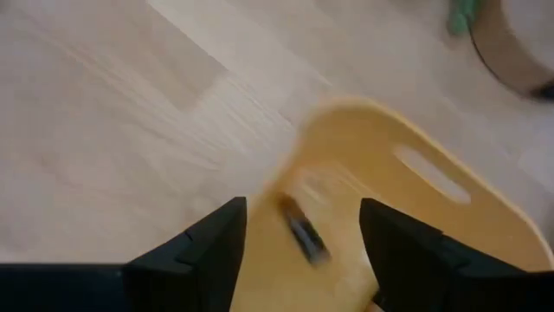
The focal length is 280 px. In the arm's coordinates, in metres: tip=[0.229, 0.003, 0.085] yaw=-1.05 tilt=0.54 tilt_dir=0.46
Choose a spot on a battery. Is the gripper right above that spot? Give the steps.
Battery: at (303, 234)
Going straight down, the gripper lands at: (289, 206)
Offset right in the picture: about 0.011 m
Offset up in the picture: about -0.020 m
Picture right, in the arm's axes = (cos(yaw), sin(yaw)) = (cos(-1.05), sin(-1.05)) = (0.498, -0.867)
Picture up, in the arm's axes = (-sin(yaw), cos(yaw)) = (0.867, 0.498)
Move = offset right * picture right + offset up * picture up = 0.011 * (0.498, -0.867) + (-0.020) * (0.867, 0.498) = (-0.012, -0.019) m
Target = tip + move = (0.229, 0.003) + (-0.012, -0.019) = (0.217, -0.016) m
Distance to move = sqrt((-0.012)^2 + (-0.019)^2) = 0.022 m
Lined up (within 0.02 m)? 0.022 >= 0.02, so no
